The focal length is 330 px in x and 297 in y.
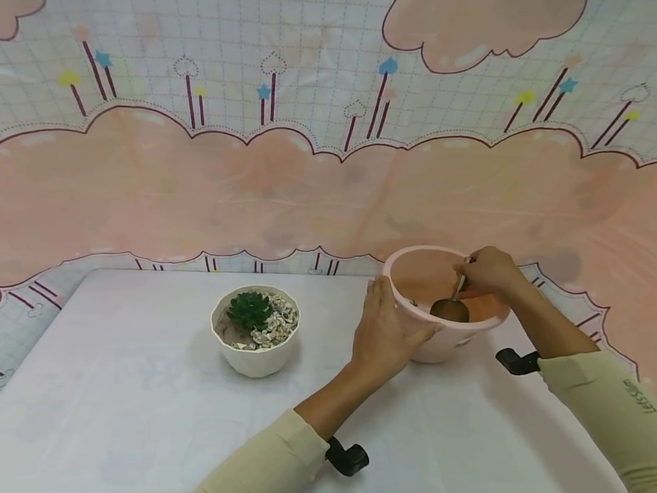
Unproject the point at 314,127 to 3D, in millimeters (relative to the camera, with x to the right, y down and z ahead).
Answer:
(-21, -196, 488)

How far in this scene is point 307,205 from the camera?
59.6cm

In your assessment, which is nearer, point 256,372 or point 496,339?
point 256,372

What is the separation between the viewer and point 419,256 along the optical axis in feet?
2.065

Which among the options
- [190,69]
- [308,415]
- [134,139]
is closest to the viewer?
[308,415]

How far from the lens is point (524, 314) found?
44.3 centimetres

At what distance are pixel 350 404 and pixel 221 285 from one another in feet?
1.369

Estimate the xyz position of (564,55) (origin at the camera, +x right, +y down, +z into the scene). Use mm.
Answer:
(296, -266, 445)

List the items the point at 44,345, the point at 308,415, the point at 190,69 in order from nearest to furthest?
1. the point at 308,415
2. the point at 190,69
3. the point at 44,345

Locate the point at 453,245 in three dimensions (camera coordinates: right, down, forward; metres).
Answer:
(0.250, -0.003, 0.691)

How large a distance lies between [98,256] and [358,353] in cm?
57.1

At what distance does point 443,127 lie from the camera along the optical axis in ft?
1.649

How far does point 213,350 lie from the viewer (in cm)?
56.7

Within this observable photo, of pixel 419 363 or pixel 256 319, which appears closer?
pixel 256 319

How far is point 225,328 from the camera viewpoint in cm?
49.0

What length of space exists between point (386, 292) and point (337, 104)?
0.306 meters

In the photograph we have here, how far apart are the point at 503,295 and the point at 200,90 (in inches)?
20.22

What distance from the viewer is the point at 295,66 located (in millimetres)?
419

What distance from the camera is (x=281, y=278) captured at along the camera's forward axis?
78.7cm

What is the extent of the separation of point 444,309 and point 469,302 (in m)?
0.054

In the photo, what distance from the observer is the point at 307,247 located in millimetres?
678

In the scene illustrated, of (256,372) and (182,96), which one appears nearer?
(182,96)

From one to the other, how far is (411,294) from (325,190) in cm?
29.8
